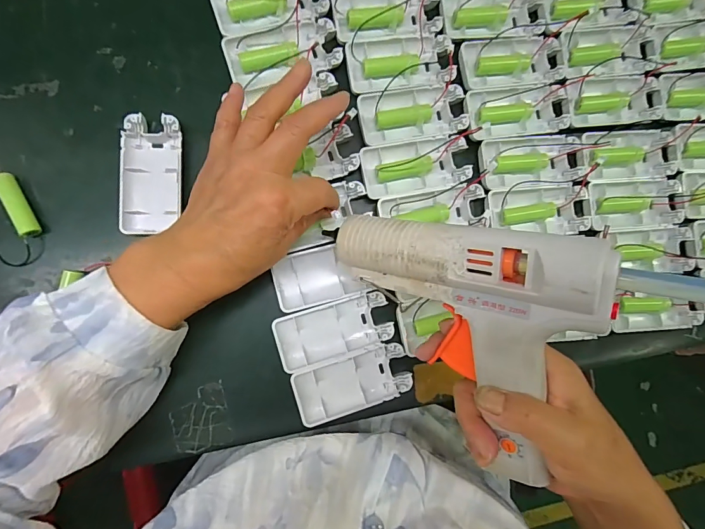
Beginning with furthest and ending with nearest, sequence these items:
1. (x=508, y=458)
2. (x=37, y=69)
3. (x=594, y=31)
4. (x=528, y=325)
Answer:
(x=594, y=31) → (x=37, y=69) → (x=508, y=458) → (x=528, y=325)

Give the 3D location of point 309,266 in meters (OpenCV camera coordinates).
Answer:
(-0.037, 0.002, 0.331)

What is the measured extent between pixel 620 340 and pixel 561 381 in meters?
0.161

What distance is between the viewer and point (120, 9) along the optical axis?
319mm

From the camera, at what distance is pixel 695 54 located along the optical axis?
0.361 m

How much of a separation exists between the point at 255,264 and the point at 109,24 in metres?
0.249

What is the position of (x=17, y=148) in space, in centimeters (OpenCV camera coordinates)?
(-26.7, -9.2, 30.7)

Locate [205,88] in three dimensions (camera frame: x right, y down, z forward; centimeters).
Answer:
(-12.7, -15.1, 33.0)

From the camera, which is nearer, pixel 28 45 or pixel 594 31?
pixel 28 45

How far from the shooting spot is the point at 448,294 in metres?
0.243

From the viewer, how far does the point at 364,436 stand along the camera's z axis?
10.68 inches

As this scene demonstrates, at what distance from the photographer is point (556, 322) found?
0.208 meters

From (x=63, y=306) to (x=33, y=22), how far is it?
247 millimetres

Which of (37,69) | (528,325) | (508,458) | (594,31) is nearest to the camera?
(528,325)

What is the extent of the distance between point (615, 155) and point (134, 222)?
1.370ft

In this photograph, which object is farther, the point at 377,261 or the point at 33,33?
the point at 33,33

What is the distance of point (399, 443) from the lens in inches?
10.88

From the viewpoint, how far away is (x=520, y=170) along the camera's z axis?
34.3cm

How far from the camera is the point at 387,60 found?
0.336 m

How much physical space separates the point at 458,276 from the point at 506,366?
0.062m

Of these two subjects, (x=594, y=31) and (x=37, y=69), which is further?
(x=594, y=31)

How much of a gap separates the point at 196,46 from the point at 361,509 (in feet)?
1.251

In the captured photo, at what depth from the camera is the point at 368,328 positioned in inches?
13.06
